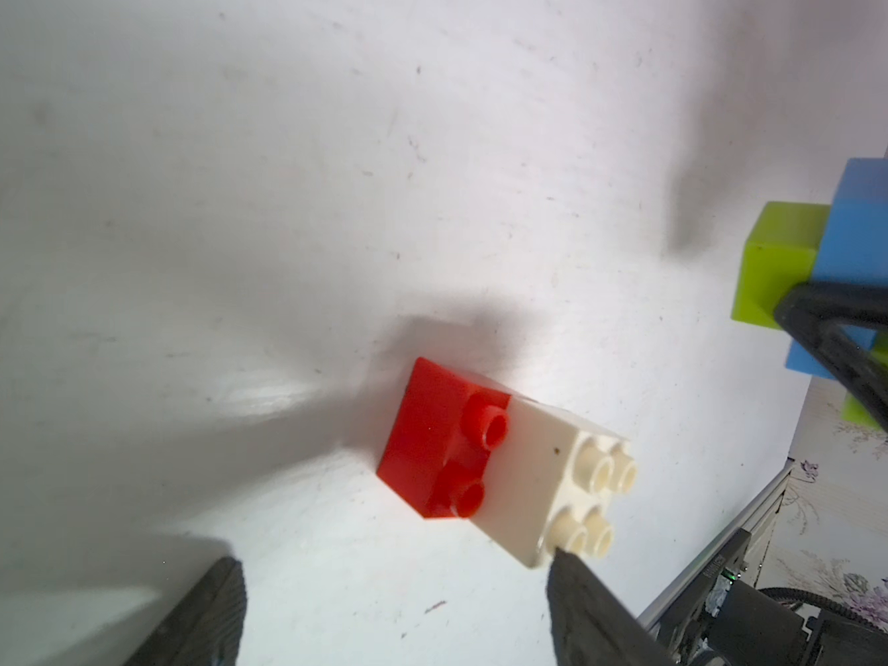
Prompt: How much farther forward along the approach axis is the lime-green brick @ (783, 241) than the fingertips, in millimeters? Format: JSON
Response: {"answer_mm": 85}

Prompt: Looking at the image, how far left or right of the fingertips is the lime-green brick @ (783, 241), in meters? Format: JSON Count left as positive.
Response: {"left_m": -0.132}

